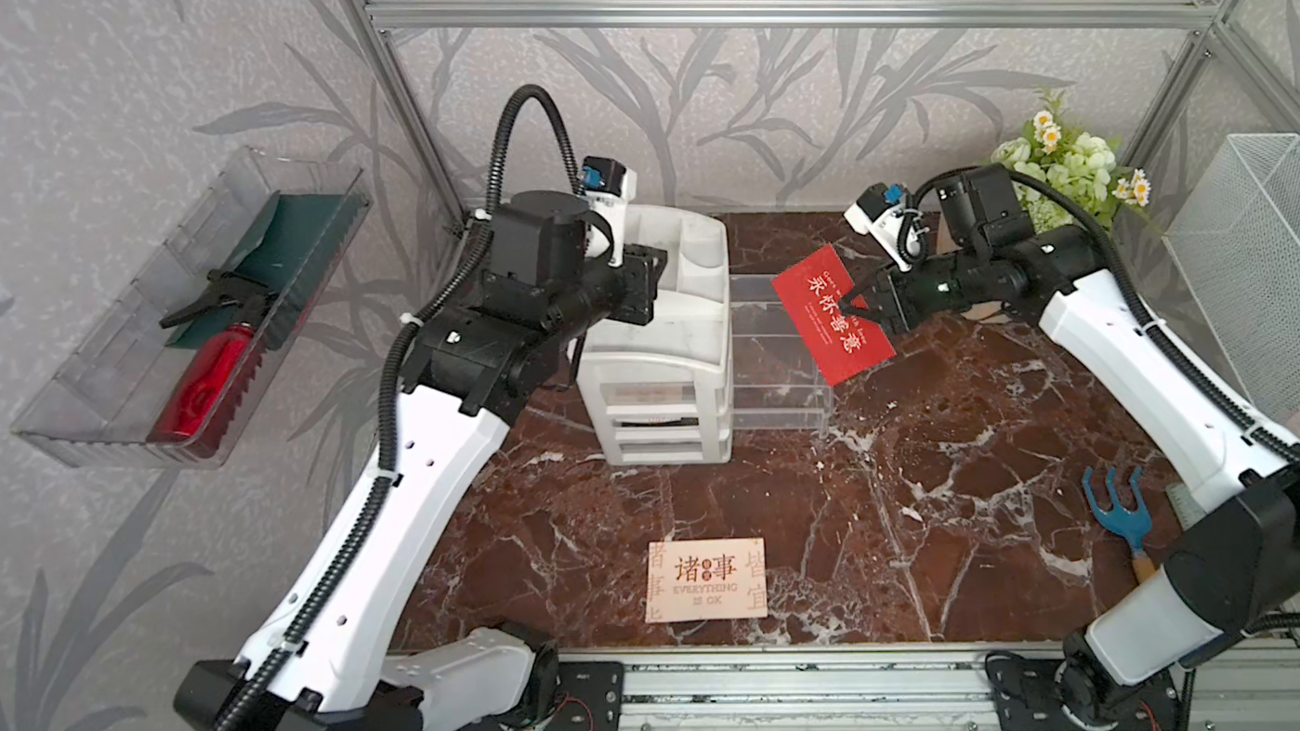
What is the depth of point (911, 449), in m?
0.94
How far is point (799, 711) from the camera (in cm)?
74.6
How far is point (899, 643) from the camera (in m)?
0.80
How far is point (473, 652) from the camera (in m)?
0.58
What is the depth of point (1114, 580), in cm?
84.3
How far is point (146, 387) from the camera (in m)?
0.64
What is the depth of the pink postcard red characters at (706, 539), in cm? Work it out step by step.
Actual size ≈ 14.5 cm
Edges: (648, 541), (764, 537)
Size in pixels = sqrt((764 - 648)^2 + (541 - 537)^2) = 116 px
Focal length ≈ 680 px
Depth = focal length * actual size / size in pixels = 680 * 14.5 / 116 = 85.0 cm
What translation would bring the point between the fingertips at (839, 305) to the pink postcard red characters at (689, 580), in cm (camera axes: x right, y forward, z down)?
-17.6, 6.3, 33.9
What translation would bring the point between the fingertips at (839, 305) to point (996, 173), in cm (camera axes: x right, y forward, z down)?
12.2, -15.7, -12.7
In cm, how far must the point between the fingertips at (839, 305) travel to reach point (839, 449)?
27.4
